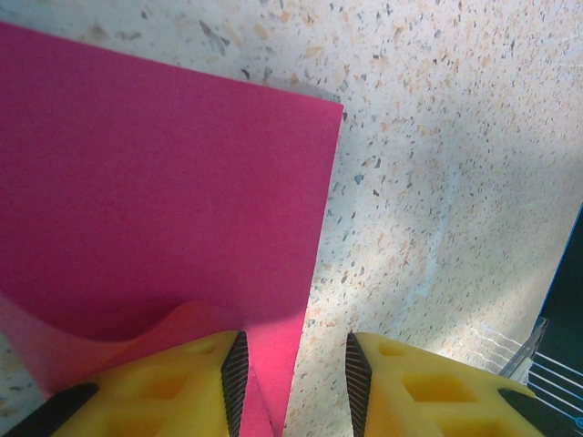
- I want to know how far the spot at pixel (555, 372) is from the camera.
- 55.1 cm
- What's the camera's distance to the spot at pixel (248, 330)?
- 9.4 cm
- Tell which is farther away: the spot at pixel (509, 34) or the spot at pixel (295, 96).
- the spot at pixel (509, 34)
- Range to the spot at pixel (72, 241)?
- 5.8 cm
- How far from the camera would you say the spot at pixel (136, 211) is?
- 6.4 cm
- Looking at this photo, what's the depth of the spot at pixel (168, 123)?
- 6.3 cm
